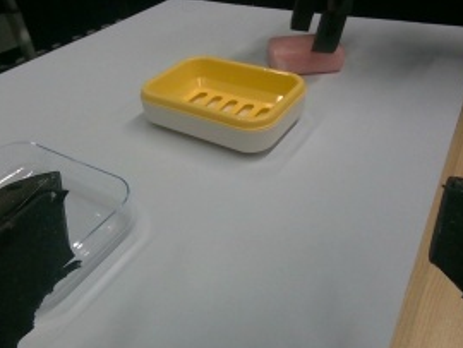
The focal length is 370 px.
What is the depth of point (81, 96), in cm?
41.1
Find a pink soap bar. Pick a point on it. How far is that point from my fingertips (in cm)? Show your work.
Where the fingertips would meet: at (246, 199), depth ~ 11.4 cm
Pink soap bar: at (294, 59), depth ~ 39.5 cm
Ahead = object depth - fingertip depth = 39.5 - 11.4 = 28.1 cm
Right of the fingertips ~ 7.5 cm
Down from the fingertips ~ -13.1 cm
Distance = sqrt(ahead**2 + right**2 + down**2) = sqrt(28.1**2 + 7.5**2 + (-13.1)**2) = 31.9 cm
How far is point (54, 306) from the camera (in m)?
0.21
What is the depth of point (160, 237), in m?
0.24
